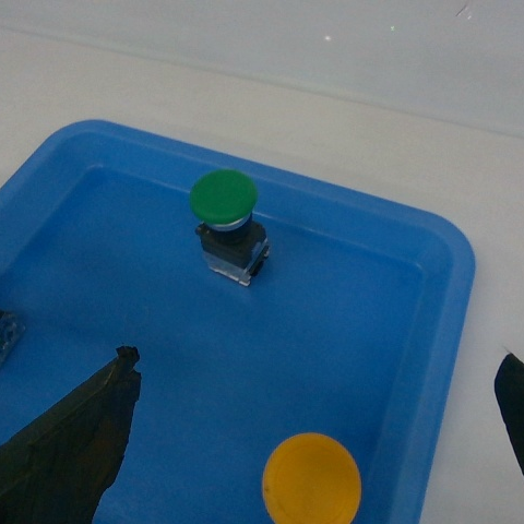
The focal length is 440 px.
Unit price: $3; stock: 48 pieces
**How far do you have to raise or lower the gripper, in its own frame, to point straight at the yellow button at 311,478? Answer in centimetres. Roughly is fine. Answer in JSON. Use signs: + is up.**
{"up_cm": -9}

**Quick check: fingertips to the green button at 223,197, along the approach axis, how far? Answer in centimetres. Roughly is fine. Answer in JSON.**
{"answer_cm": 16}

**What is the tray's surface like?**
It is smooth and plain, with no pattern.

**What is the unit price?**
$3

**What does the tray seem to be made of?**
Plastic

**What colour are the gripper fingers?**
Black

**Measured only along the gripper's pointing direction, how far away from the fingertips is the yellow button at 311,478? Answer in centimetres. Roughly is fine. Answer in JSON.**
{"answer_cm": 3}

